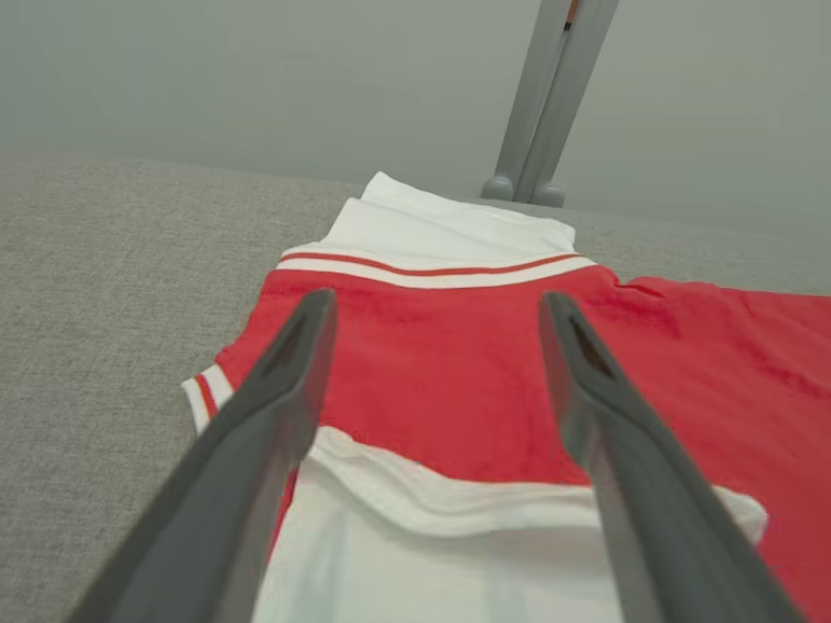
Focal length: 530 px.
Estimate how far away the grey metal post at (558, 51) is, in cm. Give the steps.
Real size ~ 7.6 cm
Opposite edges: (530, 43), (595, 63)
Size in the image = sqrt((595 - 530)**2 + (63 - 43)**2) = 68 px
Distance = focal length * real size / size in the image = 530 * 7.6 / 68 = 59.2 cm
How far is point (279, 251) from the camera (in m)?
0.257
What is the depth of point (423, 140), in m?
0.621
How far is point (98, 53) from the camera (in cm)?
54.7
